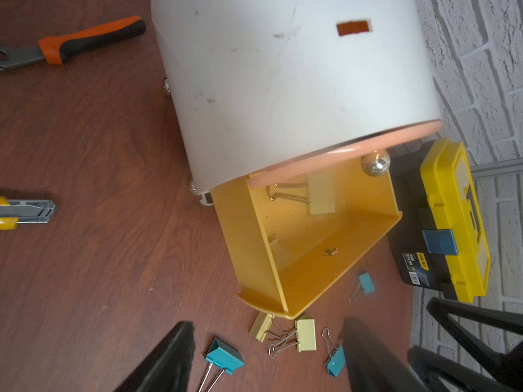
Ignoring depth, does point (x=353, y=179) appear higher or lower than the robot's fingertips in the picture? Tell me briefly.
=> Point (x=353, y=179) is higher in the picture.
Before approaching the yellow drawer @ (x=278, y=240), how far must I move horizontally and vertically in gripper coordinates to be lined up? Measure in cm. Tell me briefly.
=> Move the gripper 0.9 cm right and 6.6 cm down.
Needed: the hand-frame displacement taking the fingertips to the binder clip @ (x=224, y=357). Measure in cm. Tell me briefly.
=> Move 6.4 cm left, 22.2 cm down and 11.3 cm forward.
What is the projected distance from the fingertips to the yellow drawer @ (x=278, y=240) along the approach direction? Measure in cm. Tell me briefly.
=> I'd say 14.6 cm.
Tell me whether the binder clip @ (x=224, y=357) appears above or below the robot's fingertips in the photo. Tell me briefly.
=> The binder clip @ (x=224, y=357) appears below the robot's fingertips in the photo.
